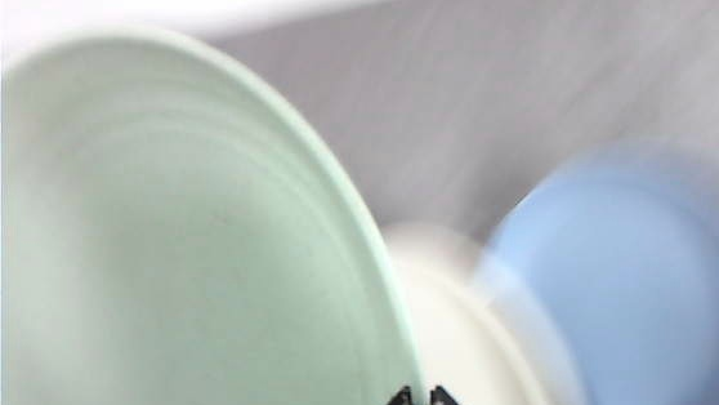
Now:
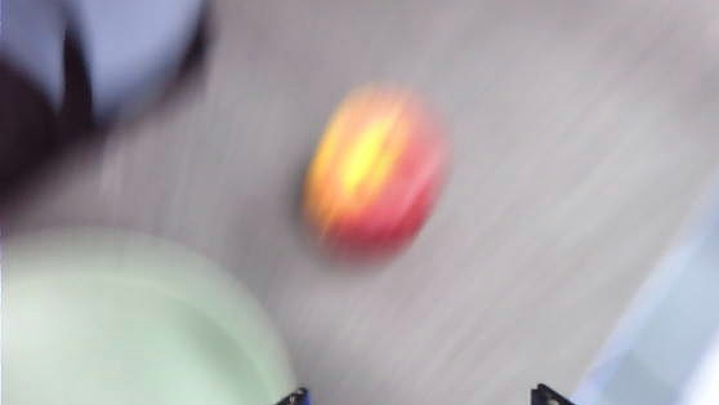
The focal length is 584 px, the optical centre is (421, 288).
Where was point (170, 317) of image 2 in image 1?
out of view
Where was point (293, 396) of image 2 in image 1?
on the gripper
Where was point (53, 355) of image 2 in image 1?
out of view
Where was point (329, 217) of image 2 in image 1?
out of view
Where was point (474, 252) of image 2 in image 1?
out of view
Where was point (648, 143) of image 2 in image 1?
out of view
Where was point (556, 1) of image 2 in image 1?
out of view
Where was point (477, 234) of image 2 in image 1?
out of view
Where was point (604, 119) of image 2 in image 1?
out of view
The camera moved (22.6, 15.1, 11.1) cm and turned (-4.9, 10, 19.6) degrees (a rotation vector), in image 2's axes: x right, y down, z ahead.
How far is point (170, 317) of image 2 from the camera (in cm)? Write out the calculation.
In image 1: out of view, so can't triangulate
Depth ≈ 31.0 cm
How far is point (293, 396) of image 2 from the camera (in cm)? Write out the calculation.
In image 1: it moves with the camera, so can't triangulate
Depth ≈ 12.6 cm
